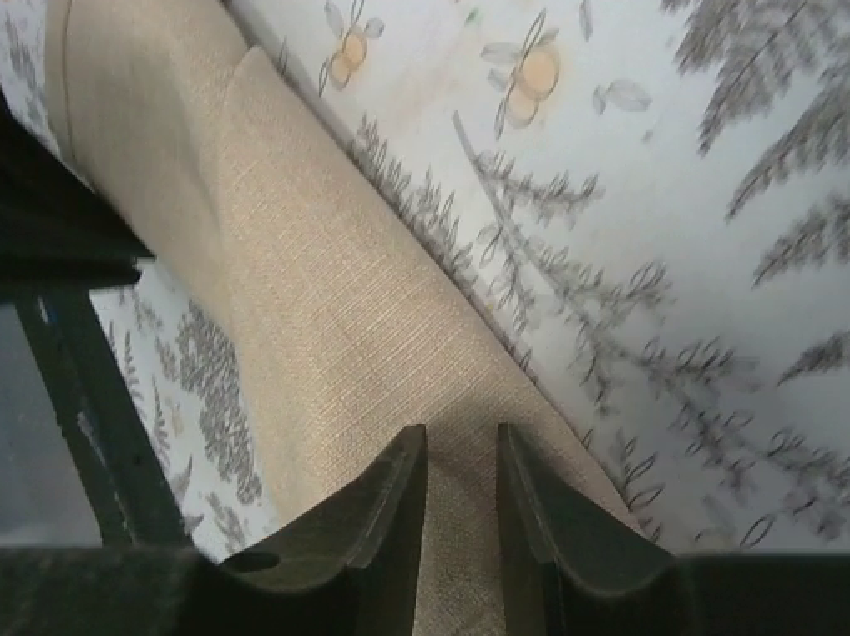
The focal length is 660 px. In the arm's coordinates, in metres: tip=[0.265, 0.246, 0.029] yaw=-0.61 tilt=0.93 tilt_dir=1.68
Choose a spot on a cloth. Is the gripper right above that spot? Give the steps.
Cloth: at (359, 344)
Spot straight below the gripper: (481, 432)
Offset right in the picture ≈ -0.036 m
Offset up in the picture ≈ 0.016 m
Picture right, in the arm's axes = (cos(yaw), sin(yaw)) = (cos(-0.61), sin(-0.61)) = (0.820, -0.573)
Picture up, in the arm's axes = (-sin(yaw), cos(yaw)) = (0.573, 0.820)
Move = offset right * picture right + offset up * picture up = -0.036 * (0.820, -0.573) + 0.016 * (0.573, 0.820) = (-0.020, 0.034) m
Goal = tip + move = (0.265, 0.246) + (-0.020, 0.034) = (0.245, 0.280) m
Distance to move = sqrt((-0.020)^2 + 0.034^2) = 0.039 m
Lined up (within 0.02 m)? 0.039 >= 0.02, so no
